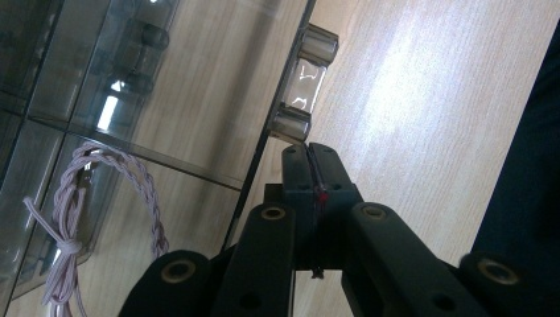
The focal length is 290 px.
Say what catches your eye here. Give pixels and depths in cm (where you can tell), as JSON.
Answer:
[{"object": "twisted pale cord", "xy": [69, 223]}, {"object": "box", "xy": [165, 85], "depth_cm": 16.7}, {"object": "clear latch", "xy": [304, 85]}]

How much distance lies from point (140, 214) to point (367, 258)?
146 millimetres

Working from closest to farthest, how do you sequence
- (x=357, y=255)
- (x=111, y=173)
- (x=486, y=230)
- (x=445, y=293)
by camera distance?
1. (x=445, y=293)
2. (x=357, y=255)
3. (x=111, y=173)
4. (x=486, y=230)

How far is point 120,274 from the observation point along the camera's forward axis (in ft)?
0.554

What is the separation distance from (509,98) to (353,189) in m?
0.149

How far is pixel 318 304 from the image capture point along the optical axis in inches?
6.66

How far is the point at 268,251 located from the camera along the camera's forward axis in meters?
0.062

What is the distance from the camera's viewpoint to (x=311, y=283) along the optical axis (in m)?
0.169

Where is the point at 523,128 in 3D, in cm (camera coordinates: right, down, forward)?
(17.2, -2.1, 20.1)

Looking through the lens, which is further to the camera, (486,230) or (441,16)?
(486,230)

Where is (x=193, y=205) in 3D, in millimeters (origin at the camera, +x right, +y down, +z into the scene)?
(-51, 27, 168)

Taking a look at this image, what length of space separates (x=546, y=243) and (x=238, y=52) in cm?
23.9

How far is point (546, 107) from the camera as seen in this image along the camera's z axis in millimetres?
200

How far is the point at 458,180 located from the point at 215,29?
168mm

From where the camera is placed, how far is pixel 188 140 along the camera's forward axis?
0.548 ft

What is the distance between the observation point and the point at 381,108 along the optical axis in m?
0.167

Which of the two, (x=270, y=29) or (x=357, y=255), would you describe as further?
(x=270, y=29)

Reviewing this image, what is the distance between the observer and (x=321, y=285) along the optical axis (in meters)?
0.169
